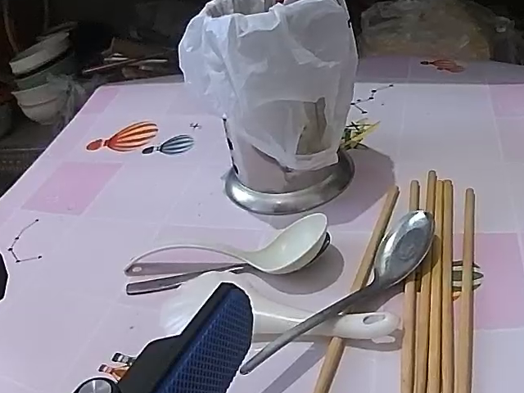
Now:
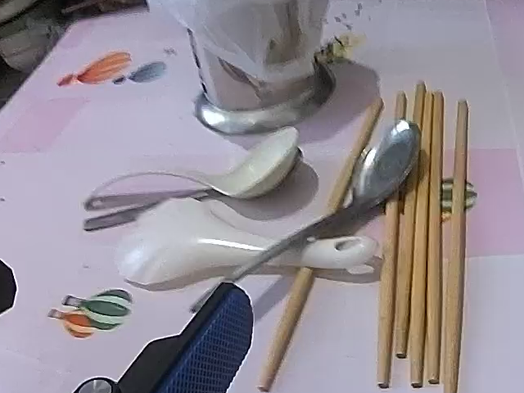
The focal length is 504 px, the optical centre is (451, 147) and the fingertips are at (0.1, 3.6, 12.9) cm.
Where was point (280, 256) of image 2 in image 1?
[315, 327]
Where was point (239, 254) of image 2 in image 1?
[278, 324]
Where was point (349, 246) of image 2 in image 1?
[374, 320]
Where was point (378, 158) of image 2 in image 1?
[397, 242]
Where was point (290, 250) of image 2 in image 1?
[323, 323]
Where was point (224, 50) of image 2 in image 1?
[258, 140]
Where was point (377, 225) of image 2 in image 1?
[397, 302]
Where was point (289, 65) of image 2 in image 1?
[316, 154]
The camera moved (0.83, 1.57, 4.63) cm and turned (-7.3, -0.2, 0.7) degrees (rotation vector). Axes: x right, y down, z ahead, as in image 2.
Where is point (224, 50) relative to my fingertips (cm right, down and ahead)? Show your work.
In image 1: (258, 140)
Lens distortion: too large to triangulate
Estimated depth ≈ 30.3 cm
Right of the camera ≈ -14.9 cm
Down from the camera ≈ -6.4 cm
Offset = (right, down, depth) - fingertips = (-14.9, -6.4, 30.3) - (0.1, 3.6, 12.9) = (-15.0, -10.0, 17.4) cm
Between the fingers? no
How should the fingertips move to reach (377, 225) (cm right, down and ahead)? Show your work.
In image 1: (397, 302)
Lens distortion: too large to triangulate
Estimated depth ≈ 28.3 cm
Right of the camera = (x - centre x) · depth / focal length = (377 - 451) · 28.3 / 504 = -4.2 cm
Down from the camera = (y - centre y) · depth / focal length = (225 - 147) · 28.3 / 504 = 4.4 cm
Offset = (right, down, depth) - fingertips = (-4.2, 4.4, 28.3) - (0.1, 3.6, 12.9) = (-4.3, 0.8, 15.4) cm
Between the fingers? no
